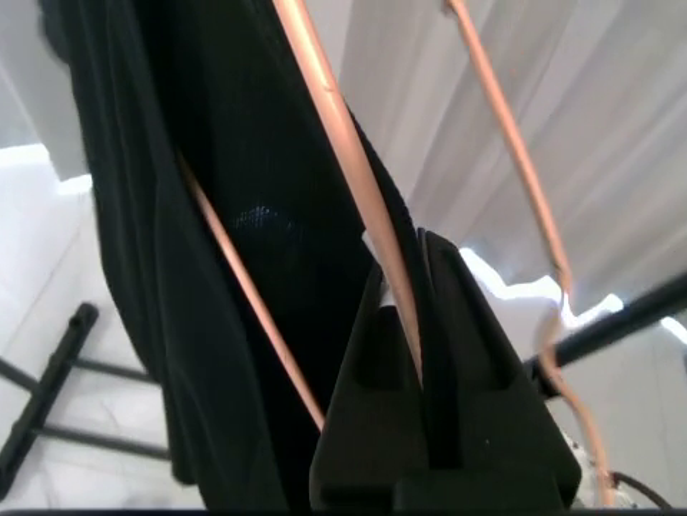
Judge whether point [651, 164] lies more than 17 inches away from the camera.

Yes.

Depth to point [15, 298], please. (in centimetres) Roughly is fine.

Depth: 107 centimetres.

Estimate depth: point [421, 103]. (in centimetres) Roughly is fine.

The camera is 86 centimetres from point [421, 103].

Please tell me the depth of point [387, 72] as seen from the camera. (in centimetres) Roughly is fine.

Point [387, 72] sits about 82 centimetres away.

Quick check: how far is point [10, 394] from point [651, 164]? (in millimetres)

Looks like 1348 millimetres.

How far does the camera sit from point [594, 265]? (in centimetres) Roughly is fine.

Roughly 114 centimetres.

